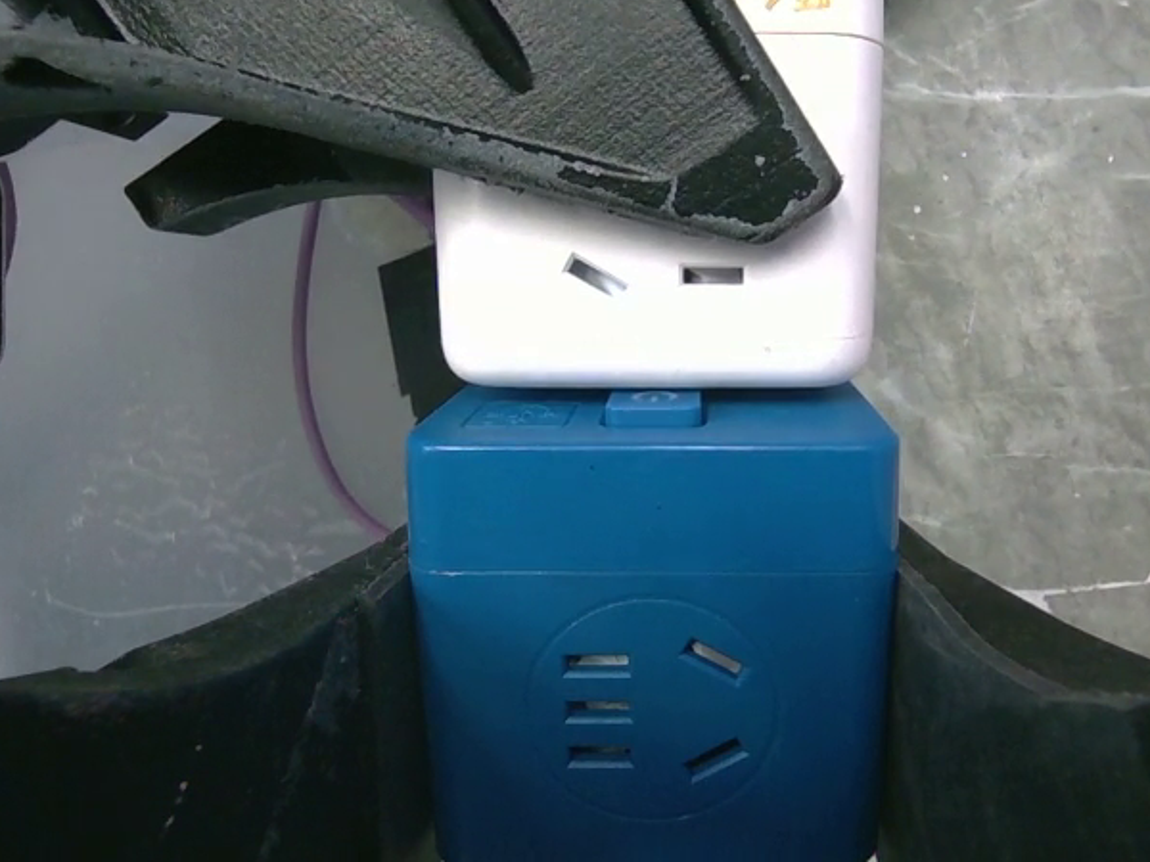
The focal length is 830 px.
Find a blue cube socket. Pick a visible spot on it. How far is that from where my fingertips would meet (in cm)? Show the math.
Where the fingertips would meet: at (667, 503), depth ~ 14.9 cm
Blue cube socket: at (652, 556), depth ~ 9.6 cm
Forward = object depth - fingertip depth = 9.6 - 14.9 = -5.3 cm
Right of the fingertips ~ 0.0 cm
Down from the fingertips ~ 0.0 cm
Total distance = sqrt(forward**2 + right**2 + down**2) = sqrt((-5.3)**2 + 0.0**2 + 0.0**2) = 5.3 cm
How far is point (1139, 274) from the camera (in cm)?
29.1
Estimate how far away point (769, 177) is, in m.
0.09
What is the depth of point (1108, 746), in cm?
5.0
